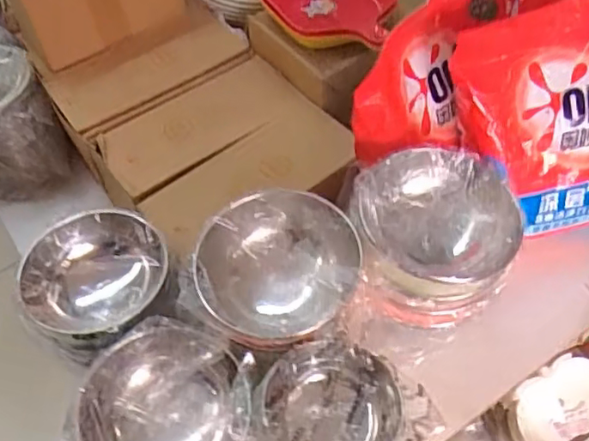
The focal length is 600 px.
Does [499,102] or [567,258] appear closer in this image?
[499,102]

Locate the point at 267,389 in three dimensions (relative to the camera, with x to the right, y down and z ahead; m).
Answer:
(-0.024, 0.151, 0.528)

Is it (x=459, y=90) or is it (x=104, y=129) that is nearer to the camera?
(x=459, y=90)

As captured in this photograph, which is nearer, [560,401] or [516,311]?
[516,311]

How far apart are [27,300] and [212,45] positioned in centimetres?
49.8

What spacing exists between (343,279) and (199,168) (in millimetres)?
284

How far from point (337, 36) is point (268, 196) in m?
0.266

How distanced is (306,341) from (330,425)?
77 mm

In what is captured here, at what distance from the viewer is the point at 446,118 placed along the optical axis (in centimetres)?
75.3

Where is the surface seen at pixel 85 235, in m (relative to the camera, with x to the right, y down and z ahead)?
(-0.233, 0.017, 0.663)

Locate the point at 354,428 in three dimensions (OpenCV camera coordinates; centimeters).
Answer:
(5.2, 18.1, 51.2)

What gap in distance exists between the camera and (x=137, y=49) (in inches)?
35.25

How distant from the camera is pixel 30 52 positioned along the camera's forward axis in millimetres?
892

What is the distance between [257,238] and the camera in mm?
641

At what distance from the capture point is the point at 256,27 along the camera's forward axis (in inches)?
34.28

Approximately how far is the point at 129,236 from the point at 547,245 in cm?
53.1

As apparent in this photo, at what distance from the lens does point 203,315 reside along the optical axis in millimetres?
561

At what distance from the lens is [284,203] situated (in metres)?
0.632

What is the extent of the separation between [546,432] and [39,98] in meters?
0.830

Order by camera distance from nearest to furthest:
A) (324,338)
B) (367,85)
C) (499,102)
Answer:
(324,338)
(367,85)
(499,102)

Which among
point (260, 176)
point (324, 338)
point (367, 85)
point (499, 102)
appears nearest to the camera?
point (324, 338)

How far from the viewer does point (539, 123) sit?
27.31 inches

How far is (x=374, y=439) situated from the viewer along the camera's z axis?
0.494m
